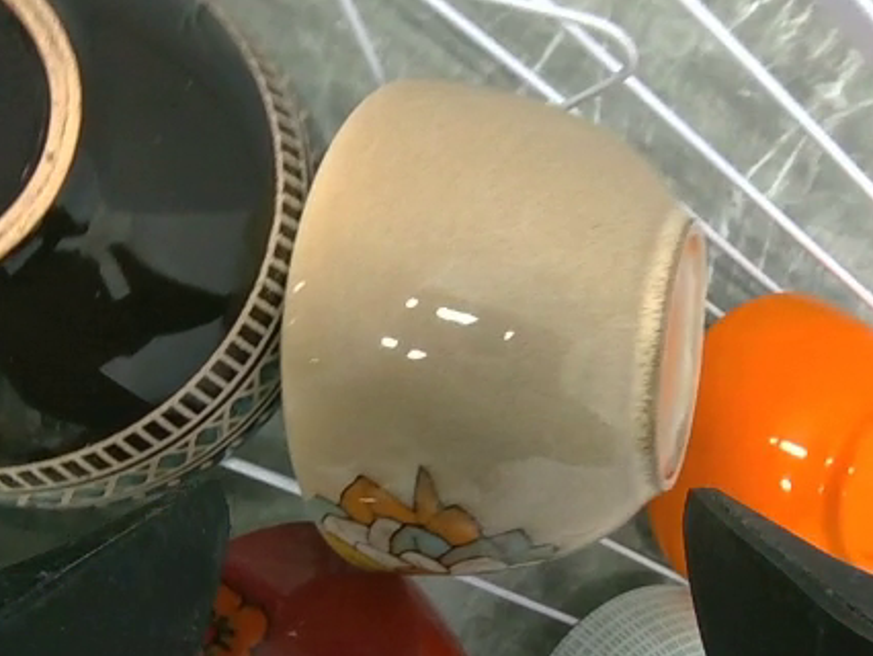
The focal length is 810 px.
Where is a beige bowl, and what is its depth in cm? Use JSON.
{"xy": [492, 324], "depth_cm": 13.7}
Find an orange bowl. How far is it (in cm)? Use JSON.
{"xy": [820, 431], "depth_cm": 25.0}
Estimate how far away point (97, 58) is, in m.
0.116
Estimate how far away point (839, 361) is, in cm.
26.0
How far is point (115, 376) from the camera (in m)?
0.127
